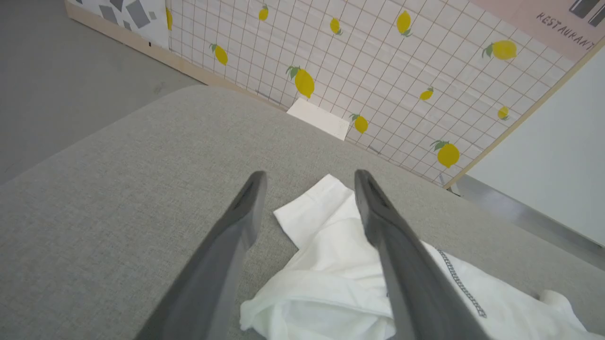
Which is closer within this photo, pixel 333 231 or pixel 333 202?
pixel 333 231

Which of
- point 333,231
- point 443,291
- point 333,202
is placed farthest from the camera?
point 333,202

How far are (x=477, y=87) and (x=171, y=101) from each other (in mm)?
819

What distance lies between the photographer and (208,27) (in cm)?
84.2

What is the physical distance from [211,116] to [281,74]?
59.6 cm

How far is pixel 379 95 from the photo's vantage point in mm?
799

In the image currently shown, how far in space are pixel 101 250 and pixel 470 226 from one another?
43.3cm

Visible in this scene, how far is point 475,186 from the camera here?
1090 millimetres

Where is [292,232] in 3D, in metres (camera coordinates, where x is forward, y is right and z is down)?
(0.229, -0.008, 0.070)

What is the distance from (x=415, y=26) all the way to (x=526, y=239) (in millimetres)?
593

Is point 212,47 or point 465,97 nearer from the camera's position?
point 465,97

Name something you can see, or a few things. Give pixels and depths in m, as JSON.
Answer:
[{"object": "garment", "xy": [331, 264], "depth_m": 0.198}]

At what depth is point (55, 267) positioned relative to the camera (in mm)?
153

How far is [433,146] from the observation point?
2.766 ft

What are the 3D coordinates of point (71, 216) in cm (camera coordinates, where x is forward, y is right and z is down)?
(18.0, -18.4, 4.5)

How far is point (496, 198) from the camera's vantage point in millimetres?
1089

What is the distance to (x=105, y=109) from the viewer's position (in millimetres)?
767

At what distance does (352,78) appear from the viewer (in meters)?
0.79
